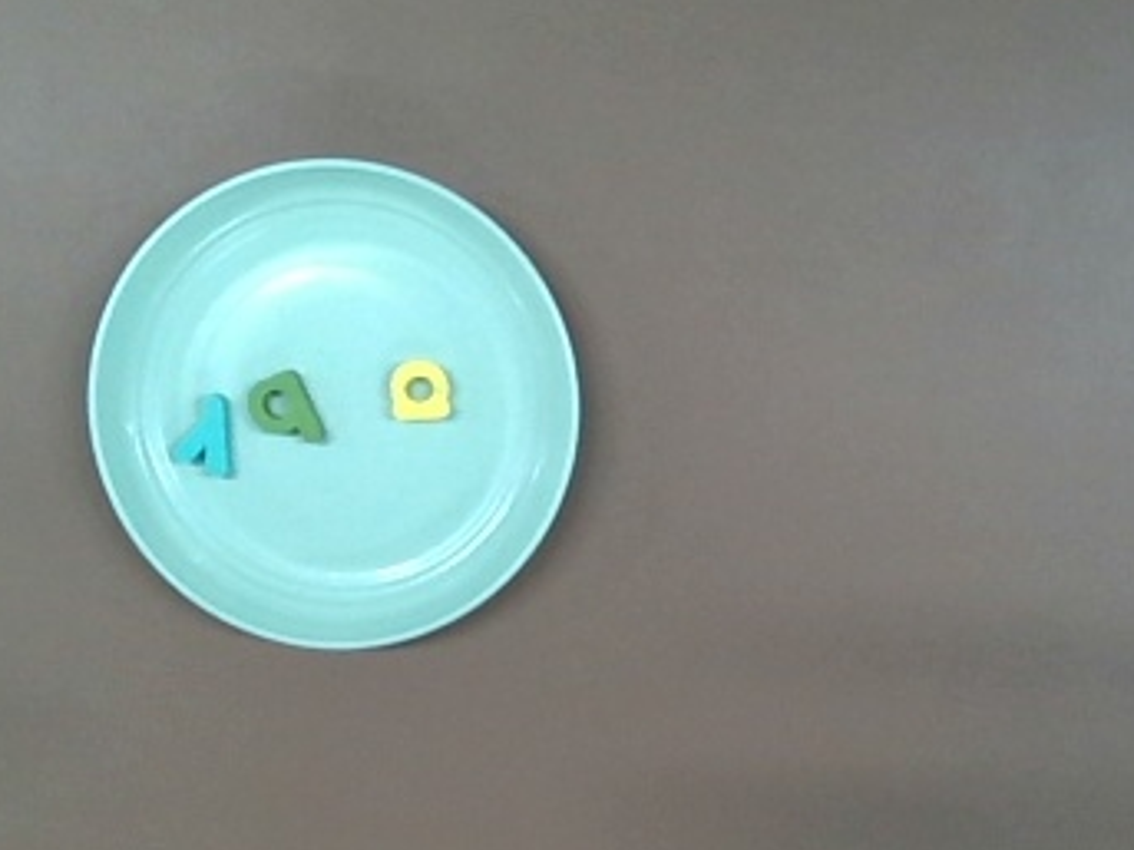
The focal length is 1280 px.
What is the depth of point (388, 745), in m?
0.575
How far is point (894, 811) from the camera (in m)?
0.585
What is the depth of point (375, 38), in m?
0.517
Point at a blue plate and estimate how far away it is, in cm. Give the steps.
Location: (342, 276)
Endpoints: (90, 403), (576, 403)
Size in the image = 576 - 90 = 486 px
True size ≈ 19.8 cm
Depth = focal length × true size / size in the image = 1280 × 19.8 / 486 = 52.1 cm
